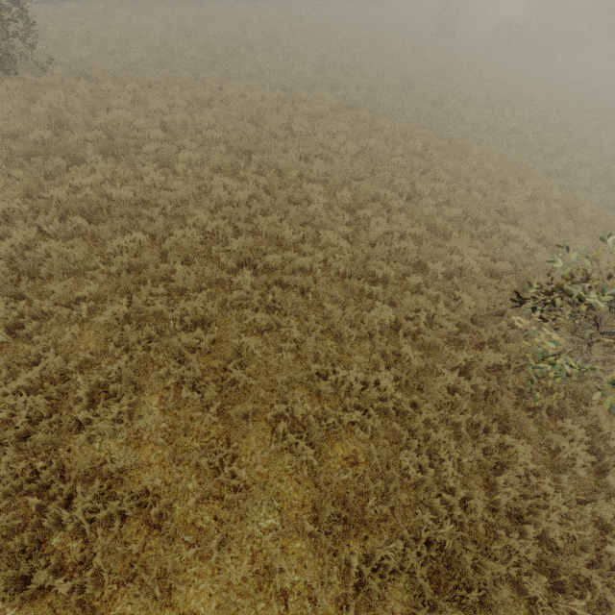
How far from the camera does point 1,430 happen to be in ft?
15.6

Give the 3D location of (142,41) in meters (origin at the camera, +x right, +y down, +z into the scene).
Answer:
(-8.38, -13.51, 15.63)

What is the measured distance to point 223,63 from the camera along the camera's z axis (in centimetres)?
1650

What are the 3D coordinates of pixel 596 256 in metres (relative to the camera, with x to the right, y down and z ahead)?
(4.46, -0.79, 4.75)

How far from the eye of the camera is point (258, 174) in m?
10.7

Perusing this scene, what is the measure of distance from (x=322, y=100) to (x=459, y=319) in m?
13.6

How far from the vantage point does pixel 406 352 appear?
21.0ft

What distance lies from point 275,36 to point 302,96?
11.3 metres

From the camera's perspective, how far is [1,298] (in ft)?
19.0

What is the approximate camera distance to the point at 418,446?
568 centimetres

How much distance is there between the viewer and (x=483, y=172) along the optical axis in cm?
1288

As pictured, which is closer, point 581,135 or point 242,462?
point 242,462

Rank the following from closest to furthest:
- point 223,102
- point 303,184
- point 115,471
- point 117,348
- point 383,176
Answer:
point 115,471
point 117,348
point 303,184
point 383,176
point 223,102

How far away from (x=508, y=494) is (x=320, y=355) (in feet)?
13.1

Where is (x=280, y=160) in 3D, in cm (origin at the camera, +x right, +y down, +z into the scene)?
(-94, -502, 1052)

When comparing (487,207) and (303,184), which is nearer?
(303,184)

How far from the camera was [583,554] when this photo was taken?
4844 millimetres

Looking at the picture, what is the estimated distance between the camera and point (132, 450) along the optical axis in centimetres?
486

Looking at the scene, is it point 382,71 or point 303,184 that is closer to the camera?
point 303,184

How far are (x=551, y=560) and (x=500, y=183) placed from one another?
13.4 meters

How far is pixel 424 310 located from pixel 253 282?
427 centimetres

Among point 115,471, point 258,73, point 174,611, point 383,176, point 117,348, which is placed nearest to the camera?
point 174,611
